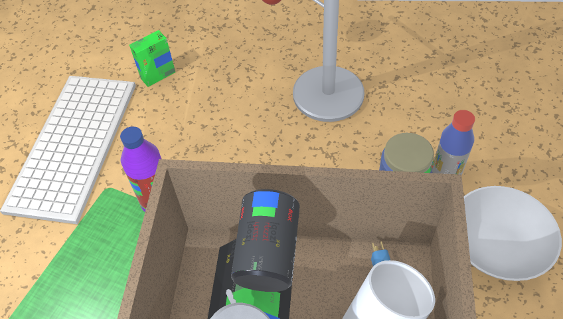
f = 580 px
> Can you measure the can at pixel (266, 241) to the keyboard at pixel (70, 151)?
Roughly 0.477 m.
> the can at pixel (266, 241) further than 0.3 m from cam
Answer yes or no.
Yes.
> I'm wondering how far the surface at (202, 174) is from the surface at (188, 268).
Roughly 0.173 m.
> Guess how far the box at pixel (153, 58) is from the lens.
Roughly 1.061 m.
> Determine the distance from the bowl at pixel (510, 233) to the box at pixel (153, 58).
Roughly 0.675 m.
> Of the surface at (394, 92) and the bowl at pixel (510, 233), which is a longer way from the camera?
The surface at (394, 92).
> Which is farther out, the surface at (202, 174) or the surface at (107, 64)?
The surface at (107, 64).
